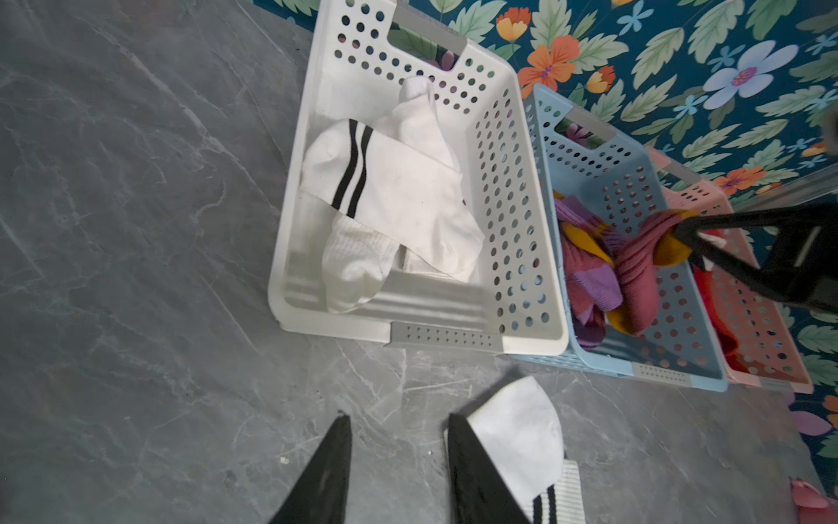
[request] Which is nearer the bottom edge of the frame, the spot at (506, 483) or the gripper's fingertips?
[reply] the spot at (506, 483)
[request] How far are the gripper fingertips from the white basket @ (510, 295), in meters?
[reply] 0.20
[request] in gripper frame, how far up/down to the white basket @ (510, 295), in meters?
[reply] down: 0.06
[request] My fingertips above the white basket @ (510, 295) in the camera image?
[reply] no
